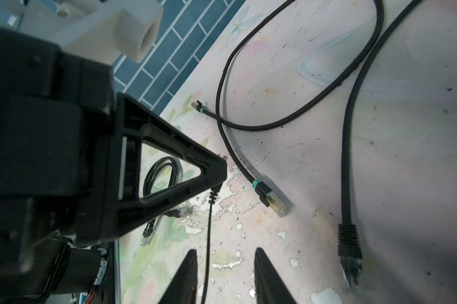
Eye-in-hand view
**Relative to the TCP, is the plug at x=268, y=197 off to the right?
[1] Yes [2] No**
[1]

**Determine if the end effector, advanced 6 centimeters along its pointing direction, would still be short of the plug at x=268, y=197.
[1] No [2] Yes**
[2]

